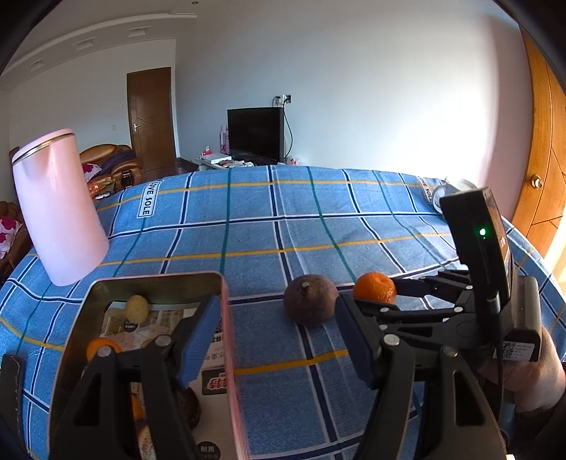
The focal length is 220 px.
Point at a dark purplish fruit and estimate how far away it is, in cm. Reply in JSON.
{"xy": [310, 300], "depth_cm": 17.4}
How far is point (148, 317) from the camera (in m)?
0.19
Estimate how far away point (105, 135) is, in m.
2.56
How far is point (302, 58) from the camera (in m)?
1.17
